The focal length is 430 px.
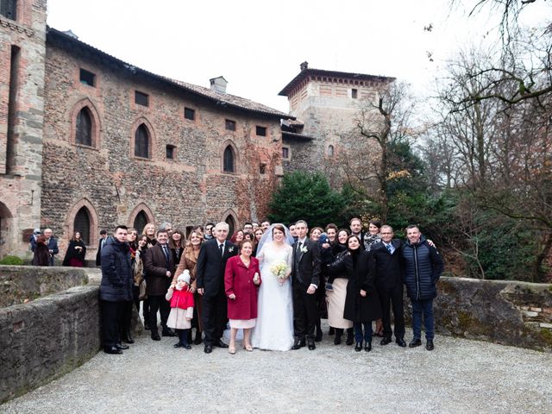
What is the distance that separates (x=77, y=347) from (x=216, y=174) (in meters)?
18.7

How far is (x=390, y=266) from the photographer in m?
6.59

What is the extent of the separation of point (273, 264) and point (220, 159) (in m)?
18.0

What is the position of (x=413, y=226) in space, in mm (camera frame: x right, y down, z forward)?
(2128, 300, 6629)

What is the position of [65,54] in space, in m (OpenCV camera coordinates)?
(-8.24, -5.97, 16.81)

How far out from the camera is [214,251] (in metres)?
6.60

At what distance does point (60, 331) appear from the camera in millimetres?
4965

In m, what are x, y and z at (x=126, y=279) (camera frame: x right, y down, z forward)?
(-2.20, 1.07, 6.30)

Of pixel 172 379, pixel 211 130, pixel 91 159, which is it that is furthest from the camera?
pixel 211 130

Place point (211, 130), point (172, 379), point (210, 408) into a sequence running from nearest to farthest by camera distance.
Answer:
point (210, 408) → point (172, 379) → point (211, 130)

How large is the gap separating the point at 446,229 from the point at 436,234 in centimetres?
66

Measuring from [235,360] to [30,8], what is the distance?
15.1 m

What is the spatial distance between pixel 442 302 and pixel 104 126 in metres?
16.0

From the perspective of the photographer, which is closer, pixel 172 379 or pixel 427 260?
pixel 172 379

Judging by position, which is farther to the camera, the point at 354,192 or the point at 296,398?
the point at 354,192

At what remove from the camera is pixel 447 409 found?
399 centimetres

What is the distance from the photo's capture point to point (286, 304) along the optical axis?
21.9ft

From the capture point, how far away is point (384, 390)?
4.51 meters

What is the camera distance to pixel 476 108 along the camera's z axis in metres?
18.7

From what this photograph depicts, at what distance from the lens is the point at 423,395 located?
14.3ft

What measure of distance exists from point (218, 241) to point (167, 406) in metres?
3.00

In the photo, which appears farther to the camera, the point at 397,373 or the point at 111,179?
the point at 111,179

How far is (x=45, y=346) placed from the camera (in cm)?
464
